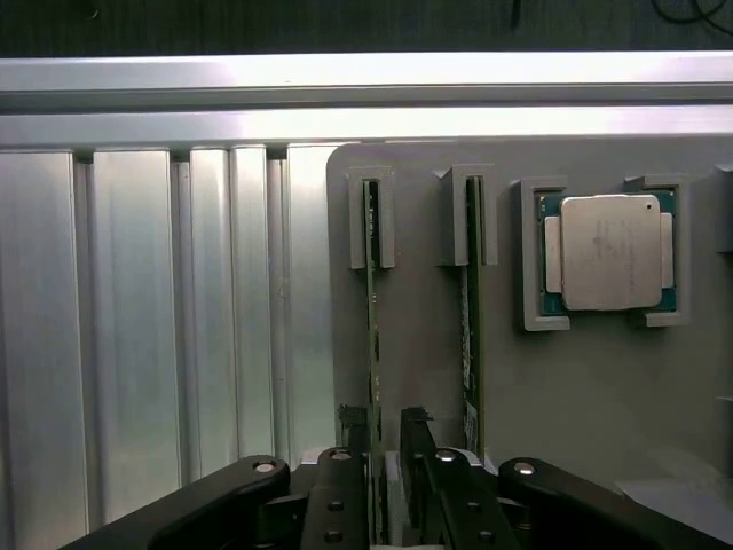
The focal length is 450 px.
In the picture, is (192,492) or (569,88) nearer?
(192,492)

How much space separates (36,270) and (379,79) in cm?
16.2

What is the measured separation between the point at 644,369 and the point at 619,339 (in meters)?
0.017

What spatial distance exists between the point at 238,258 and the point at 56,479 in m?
0.120

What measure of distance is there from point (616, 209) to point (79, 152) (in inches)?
8.42

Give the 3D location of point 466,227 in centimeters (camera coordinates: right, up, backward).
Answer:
(3.6, 1.9, -16.0)

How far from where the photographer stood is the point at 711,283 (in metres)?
0.182

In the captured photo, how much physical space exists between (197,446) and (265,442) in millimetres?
29

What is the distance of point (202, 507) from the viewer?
82 millimetres

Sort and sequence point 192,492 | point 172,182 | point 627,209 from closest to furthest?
point 192,492
point 627,209
point 172,182

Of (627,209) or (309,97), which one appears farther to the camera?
(309,97)

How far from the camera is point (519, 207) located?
6.75 inches

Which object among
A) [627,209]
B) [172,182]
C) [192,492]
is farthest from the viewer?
[172,182]

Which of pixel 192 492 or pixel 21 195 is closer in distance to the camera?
pixel 192 492

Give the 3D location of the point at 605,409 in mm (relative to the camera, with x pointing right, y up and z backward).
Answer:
(98, -53, -182)

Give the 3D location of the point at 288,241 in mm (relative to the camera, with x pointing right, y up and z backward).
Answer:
(-32, 16, -188)

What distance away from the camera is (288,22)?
0.999 meters

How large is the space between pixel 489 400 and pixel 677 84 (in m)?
0.154

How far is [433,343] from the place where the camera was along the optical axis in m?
0.179

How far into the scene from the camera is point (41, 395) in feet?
0.608

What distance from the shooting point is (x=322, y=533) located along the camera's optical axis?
74mm

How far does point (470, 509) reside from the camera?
0.082 m

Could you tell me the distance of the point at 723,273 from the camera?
182 millimetres
